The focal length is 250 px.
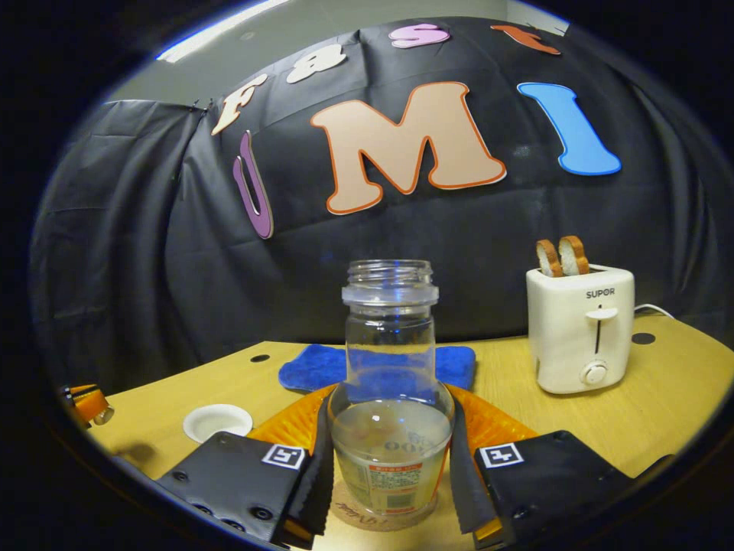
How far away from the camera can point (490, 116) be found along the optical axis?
363 millimetres

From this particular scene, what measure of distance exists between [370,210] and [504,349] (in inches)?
17.10

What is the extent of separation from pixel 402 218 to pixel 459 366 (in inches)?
13.36

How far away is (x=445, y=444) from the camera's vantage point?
0.082 metres

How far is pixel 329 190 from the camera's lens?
1.768 feet

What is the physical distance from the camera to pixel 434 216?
459 mm

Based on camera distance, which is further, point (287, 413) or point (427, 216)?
point (427, 216)

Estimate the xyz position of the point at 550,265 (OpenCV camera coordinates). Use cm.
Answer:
(25.6, -1.7, 27.4)

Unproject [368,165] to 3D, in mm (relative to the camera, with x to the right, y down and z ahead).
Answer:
(-3, -273, 488)

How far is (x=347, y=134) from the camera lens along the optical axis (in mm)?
489

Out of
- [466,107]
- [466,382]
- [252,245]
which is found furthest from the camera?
[252,245]

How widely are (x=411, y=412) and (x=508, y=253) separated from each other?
42.7 centimetres

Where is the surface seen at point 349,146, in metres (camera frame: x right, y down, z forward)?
(-0.048, -0.337, 0.493)

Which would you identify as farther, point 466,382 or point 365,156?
point 365,156

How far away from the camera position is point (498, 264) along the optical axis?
42.6cm

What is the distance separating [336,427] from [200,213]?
1.018 metres

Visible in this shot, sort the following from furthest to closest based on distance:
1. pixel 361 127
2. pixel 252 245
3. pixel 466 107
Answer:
pixel 252 245 > pixel 361 127 > pixel 466 107

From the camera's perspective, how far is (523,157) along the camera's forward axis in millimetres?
356

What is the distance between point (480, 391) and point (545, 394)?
10.0 cm

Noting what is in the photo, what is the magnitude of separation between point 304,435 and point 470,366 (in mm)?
323

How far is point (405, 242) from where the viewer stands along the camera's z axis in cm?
49.6

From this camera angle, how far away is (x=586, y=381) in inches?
6.95
